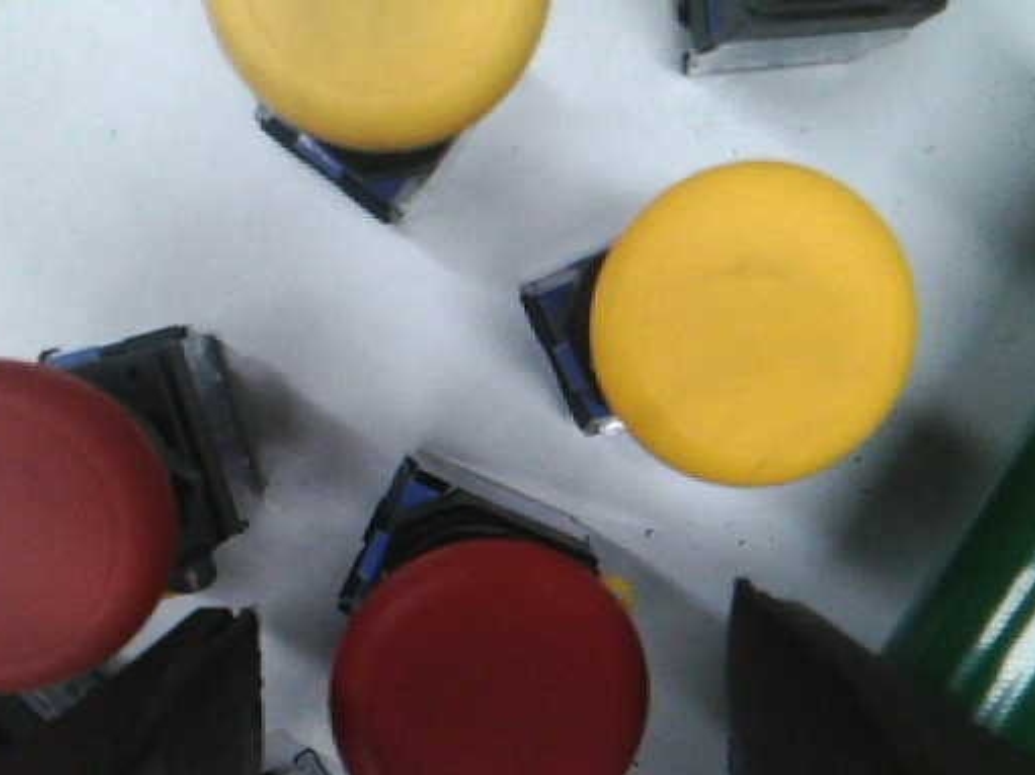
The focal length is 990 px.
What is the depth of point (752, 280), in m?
0.114
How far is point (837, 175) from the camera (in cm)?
18.9
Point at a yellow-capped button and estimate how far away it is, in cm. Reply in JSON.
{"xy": [756, 302], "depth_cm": 11.5}
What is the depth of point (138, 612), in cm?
11.5
